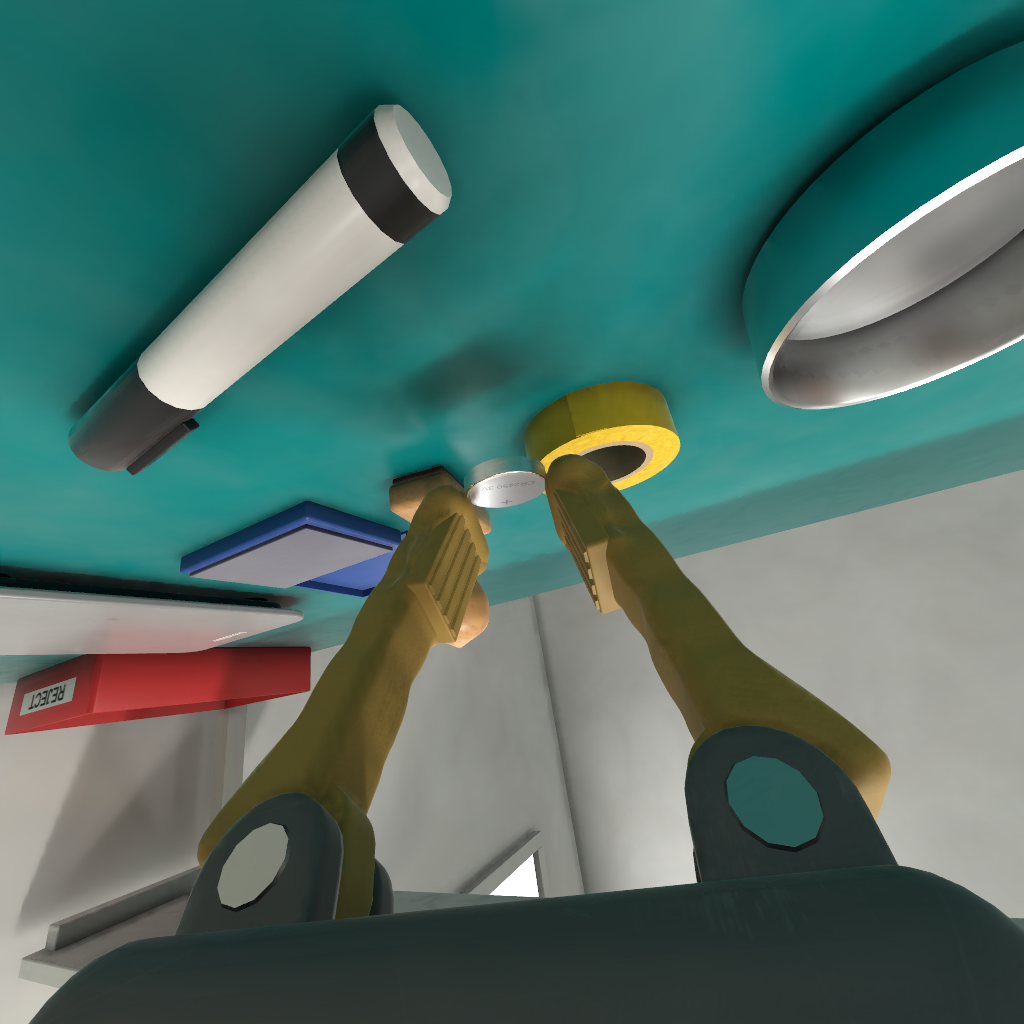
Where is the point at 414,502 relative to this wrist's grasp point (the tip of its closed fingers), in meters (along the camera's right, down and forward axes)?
(-0.044, -0.004, 0.060)

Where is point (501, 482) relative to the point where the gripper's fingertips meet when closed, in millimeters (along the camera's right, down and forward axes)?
(-4, -8, -13)

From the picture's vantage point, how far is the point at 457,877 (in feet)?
3.649

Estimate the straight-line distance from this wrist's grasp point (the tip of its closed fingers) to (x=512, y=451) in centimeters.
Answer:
6.9

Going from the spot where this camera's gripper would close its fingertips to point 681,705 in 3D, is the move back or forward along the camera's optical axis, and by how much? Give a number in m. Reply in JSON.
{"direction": "back", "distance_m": 0.061}

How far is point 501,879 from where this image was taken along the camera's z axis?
1.211 m

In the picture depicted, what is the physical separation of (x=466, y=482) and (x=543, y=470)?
0.073 feet

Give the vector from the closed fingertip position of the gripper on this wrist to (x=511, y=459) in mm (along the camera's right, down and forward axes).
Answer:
(-1, -14, -16)

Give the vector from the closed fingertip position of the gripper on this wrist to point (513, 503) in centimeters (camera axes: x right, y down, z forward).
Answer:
(-0.1, -0.3, 0.2)

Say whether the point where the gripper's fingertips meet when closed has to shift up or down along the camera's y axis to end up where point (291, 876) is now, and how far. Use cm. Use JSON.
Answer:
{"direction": "down", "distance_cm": 4.5}

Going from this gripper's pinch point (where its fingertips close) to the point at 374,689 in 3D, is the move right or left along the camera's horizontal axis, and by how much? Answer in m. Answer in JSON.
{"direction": "left", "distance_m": 0.027}

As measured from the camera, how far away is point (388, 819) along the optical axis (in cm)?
98.5

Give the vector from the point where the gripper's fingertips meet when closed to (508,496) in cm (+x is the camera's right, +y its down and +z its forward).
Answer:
(-0.2, -0.5, -0.4)

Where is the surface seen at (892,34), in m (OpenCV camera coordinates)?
(0.069, -0.086, 0.080)

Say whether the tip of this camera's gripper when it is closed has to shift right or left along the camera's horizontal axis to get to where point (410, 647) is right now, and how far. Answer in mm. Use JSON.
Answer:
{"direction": "left", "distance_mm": 24}

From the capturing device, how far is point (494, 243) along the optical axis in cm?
10.5

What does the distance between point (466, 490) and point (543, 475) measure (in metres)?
0.022

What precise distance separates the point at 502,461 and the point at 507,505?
23mm

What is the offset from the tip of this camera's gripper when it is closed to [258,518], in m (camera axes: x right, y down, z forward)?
(-0.129, 0.003, 0.086)

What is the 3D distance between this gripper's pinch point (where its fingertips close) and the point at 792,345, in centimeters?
11.1
